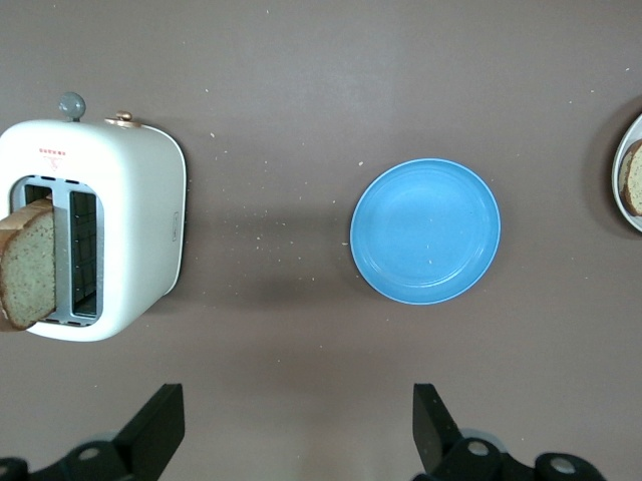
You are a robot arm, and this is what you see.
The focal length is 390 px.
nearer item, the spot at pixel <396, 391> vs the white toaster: the white toaster
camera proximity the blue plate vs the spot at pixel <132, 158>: the spot at pixel <132, 158>
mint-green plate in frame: NO
